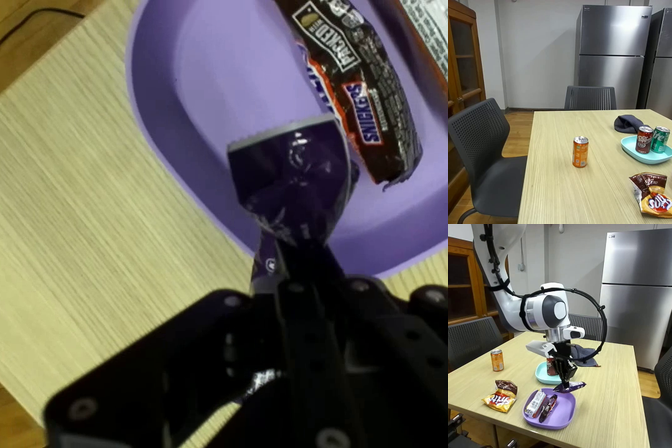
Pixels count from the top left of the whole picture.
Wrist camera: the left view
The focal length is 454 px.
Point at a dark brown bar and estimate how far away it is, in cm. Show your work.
Position in the image: (367, 87)
Endpoints: (324, 97), (391, 66)
Size in pixels = √((391 − 324)² + (97 − 66)²) = 74 px
True size ≈ 3.4 cm
Depth = focal length × true size / size in pixels = 454 × 3.4 / 74 = 20.9 cm
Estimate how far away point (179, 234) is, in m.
0.281
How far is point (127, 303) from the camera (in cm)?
30.9
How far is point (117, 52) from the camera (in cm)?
24.6
